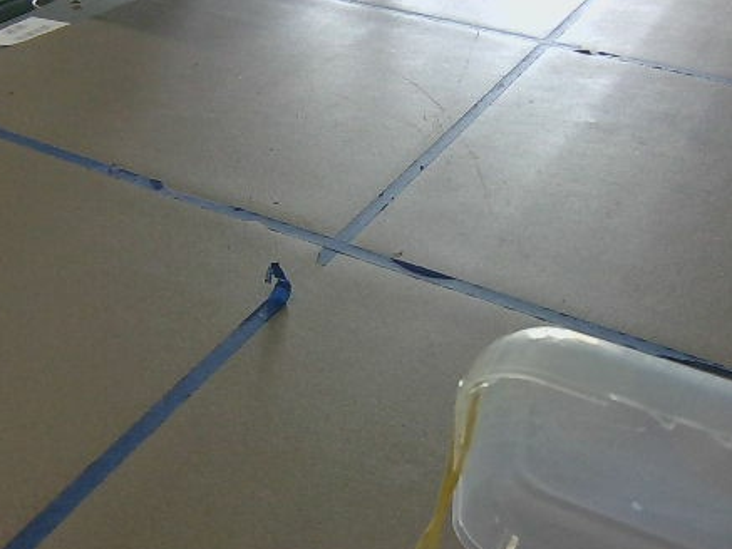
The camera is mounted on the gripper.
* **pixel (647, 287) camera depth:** 17.2 inches.
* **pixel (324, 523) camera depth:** 12.2 inches.
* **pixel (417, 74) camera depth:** 27.0 inches.
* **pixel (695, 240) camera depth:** 18.7 inches.
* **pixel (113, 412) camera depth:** 14.2 inches.
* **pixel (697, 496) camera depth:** 8.0 inches.
